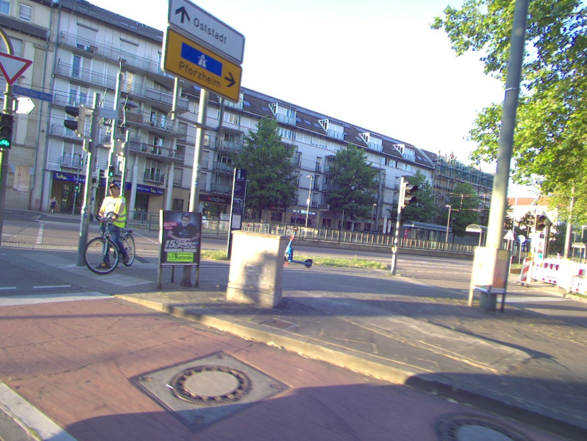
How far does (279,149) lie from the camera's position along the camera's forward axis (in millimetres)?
43597

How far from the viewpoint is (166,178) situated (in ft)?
147

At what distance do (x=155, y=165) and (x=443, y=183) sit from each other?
57487 millimetres

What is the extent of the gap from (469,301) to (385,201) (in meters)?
59.7

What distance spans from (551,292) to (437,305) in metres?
10.5

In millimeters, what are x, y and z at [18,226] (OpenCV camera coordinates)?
(-11365, 244, 15389)

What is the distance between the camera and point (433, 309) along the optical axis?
6307 millimetres

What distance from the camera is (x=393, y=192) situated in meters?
67.2

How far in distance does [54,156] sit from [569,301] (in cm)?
4104

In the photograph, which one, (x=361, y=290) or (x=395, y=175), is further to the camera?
(x=395, y=175)

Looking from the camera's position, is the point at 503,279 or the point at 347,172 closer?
the point at 503,279

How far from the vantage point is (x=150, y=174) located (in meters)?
41.8

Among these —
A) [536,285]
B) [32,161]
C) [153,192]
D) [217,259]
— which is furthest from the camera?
[153,192]

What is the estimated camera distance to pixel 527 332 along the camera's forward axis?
18.8 feet

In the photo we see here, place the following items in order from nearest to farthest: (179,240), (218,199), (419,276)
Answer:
(179,240), (419,276), (218,199)

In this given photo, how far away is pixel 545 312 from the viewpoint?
8.80m

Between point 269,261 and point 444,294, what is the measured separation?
5456 mm

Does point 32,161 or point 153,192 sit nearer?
point 32,161

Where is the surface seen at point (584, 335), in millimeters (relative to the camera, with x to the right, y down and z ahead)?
(5161, 1957, 6185)

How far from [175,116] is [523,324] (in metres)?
6.91

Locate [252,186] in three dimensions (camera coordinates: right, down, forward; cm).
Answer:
(-480, -384, 4315)

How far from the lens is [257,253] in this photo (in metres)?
5.36

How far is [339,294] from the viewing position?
6.77 m
